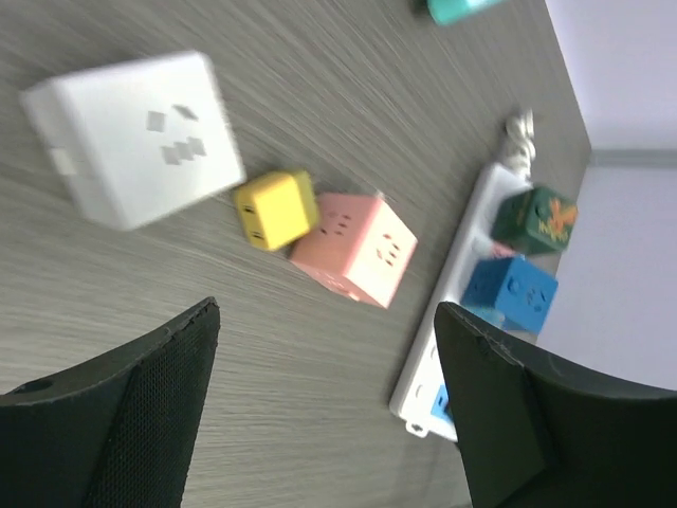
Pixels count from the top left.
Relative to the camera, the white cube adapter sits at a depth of 6.2 in.
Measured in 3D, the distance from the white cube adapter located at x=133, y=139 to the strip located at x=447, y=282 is 13.8 in.
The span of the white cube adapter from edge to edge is 3.1 in.
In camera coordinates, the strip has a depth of 17.3 in.
